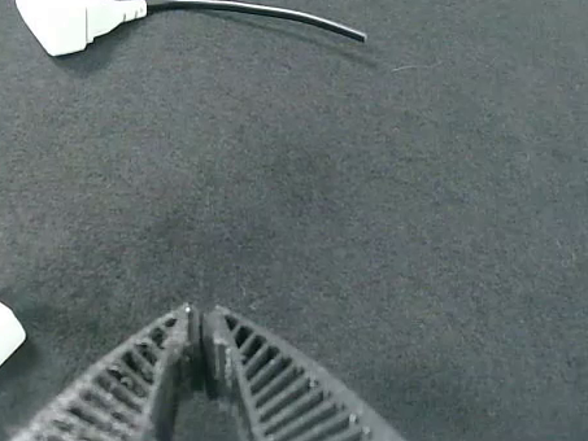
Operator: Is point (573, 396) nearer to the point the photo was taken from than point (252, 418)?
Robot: no
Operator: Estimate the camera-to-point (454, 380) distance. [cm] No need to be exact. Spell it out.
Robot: twenty-one centimetres
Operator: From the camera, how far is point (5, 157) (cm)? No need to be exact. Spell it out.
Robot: twenty-six centimetres
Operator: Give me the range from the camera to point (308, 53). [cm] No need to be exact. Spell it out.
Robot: thirty-one centimetres
